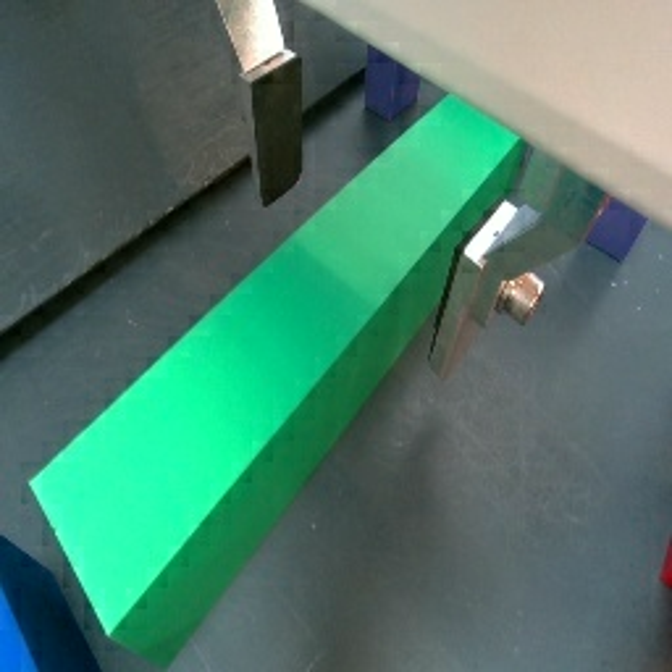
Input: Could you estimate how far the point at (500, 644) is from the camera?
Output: 114 mm
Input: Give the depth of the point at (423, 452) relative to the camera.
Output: 141 mm
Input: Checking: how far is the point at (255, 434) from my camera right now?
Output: 103 mm
